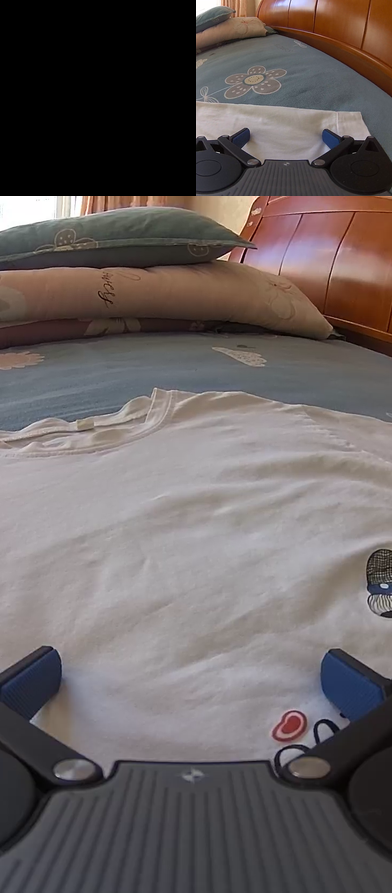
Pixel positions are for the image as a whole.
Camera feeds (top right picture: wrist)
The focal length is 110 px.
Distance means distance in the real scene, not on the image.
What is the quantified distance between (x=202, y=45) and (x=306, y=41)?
66.3 cm

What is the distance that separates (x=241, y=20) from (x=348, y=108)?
847 mm

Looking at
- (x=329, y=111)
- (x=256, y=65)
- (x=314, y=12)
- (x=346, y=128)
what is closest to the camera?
(x=346, y=128)

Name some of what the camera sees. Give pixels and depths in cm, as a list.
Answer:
- blue-grey sheet [305, 72]: 27.6 cm

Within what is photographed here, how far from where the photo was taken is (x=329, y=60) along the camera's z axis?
35.4cm

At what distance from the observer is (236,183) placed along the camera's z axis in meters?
0.04

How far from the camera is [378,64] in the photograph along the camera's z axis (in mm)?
241

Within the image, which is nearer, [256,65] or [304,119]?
[304,119]

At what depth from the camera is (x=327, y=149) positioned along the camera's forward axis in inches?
4.94

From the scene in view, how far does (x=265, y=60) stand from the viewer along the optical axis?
0.33 meters

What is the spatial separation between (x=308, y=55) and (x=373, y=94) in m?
0.25

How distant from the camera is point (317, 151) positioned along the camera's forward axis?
0.12 meters

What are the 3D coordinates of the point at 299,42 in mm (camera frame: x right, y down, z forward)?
(31, -276, 516)

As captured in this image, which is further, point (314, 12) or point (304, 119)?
point (314, 12)

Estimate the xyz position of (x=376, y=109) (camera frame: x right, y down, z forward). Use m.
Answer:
(0.170, 0.020, 0.183)

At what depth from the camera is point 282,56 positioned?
1.189 feet

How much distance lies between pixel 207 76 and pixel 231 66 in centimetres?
8.5

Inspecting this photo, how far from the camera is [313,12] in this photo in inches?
15.91
